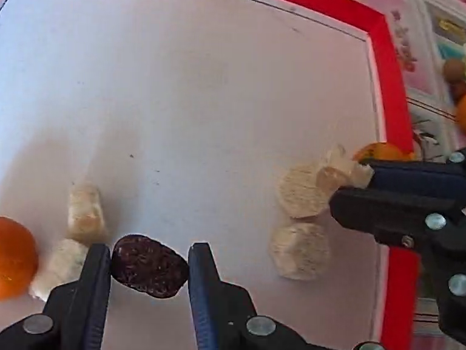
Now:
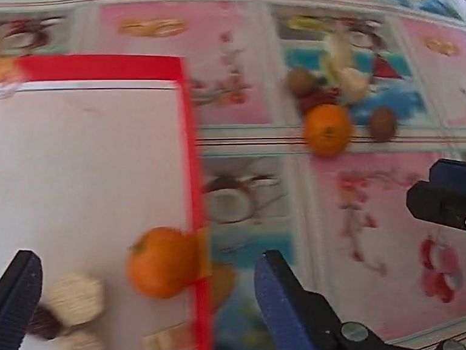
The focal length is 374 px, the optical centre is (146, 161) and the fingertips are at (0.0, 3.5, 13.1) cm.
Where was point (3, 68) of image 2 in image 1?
out of view
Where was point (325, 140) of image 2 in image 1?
out of view
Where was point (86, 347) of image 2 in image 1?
[312, 238]
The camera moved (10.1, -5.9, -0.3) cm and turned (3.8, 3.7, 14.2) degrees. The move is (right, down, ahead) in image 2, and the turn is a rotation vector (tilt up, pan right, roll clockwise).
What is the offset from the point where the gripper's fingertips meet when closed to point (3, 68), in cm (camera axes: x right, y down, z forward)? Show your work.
Match in image 1: out of view, so can't triangulate
Depth by eye ≈ 22.2 cm
Right of the camera ≈ -9.2 cm
Down from the camera ≈ -5.9 cm
Offset = (right, down, depth) - fingertips = (-9.2, -5.9, 22.2) - (0.0, 3.5, 13.1) = (-9.2, -9.4, 9.1) cm
Would the fingertips close on that exact spot? no
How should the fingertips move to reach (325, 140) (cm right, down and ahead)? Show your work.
Match in image 1: out of view, so can't triangulate
Depth by eye ≈ 20.5 cm
Right of the camera ≈ 10.7 cm
Down from the camera ≈ -1.3 cm
Offset = (right, down, depth) - fingertips = (10.7, -1.3, 20.5) - (0.0, 3.5, 13.1) = (10.7, -4.8, 7.4) cm
Would the fingertips close on that exact spot? no
